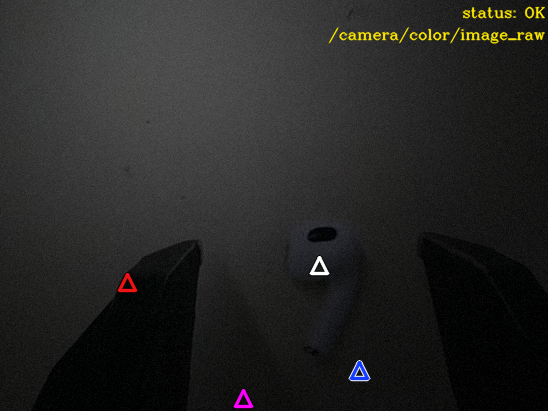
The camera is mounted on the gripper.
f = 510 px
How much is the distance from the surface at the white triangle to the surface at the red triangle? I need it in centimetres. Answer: I'd say 4.6 cm.
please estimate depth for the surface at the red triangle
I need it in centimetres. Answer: The surface at the red triangle sits about 7.7 cm away.
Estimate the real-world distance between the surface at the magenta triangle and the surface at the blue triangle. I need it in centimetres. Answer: approx 2.5 cm
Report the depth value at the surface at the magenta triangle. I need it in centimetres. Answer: Its depth is about 10.7 cm.
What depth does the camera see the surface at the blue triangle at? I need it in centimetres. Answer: Roughly 10.8 cm from the viewpoint.
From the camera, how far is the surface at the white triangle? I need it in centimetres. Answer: 10.9 cm or so.
